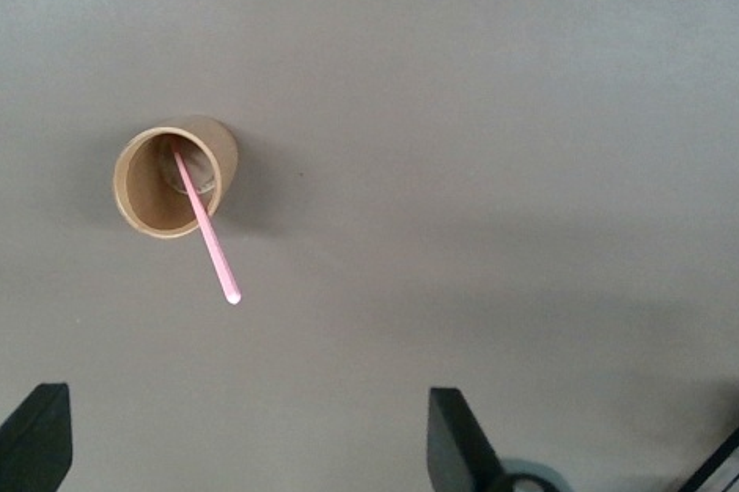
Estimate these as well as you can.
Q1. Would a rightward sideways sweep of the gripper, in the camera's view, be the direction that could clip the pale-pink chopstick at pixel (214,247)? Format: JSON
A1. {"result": "no"}

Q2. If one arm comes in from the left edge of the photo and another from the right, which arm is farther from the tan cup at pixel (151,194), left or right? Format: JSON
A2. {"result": "right"}

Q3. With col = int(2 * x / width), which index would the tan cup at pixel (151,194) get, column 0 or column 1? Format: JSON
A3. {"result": "column 0"}

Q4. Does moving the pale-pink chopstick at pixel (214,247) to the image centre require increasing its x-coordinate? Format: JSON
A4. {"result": "yes"}

